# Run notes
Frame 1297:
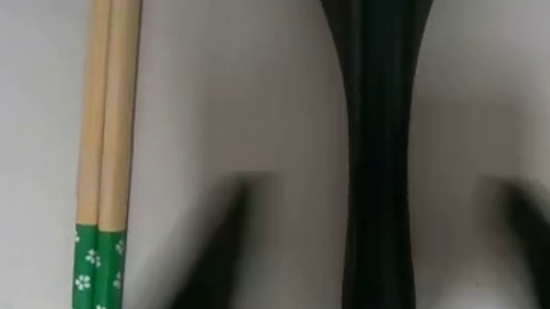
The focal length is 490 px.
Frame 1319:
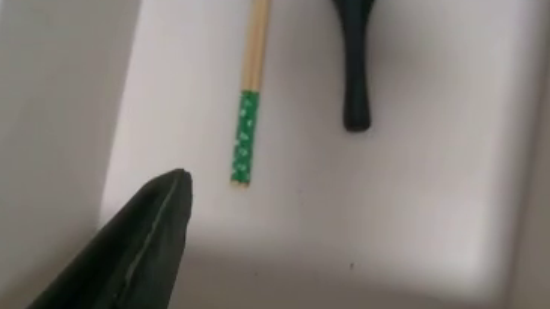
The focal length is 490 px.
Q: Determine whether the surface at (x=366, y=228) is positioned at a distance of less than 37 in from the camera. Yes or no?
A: yes
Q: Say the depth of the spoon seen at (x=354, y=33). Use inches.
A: 15.2
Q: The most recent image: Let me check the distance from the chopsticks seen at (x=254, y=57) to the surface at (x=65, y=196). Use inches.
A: 6.8
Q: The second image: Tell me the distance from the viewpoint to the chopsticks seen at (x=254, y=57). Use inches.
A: 15.9
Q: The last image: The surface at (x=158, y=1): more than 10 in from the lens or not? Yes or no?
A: yes
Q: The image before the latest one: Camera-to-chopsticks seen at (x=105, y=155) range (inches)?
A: 6.3
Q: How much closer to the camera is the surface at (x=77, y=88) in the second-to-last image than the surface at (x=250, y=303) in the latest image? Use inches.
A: 8.6
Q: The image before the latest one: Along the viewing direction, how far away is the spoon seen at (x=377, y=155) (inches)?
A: 5.4
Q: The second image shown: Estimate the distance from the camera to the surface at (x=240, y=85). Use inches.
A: 16.0
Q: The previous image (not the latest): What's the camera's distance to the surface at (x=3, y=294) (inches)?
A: 6.7
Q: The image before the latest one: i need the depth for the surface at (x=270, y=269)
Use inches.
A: 6.3
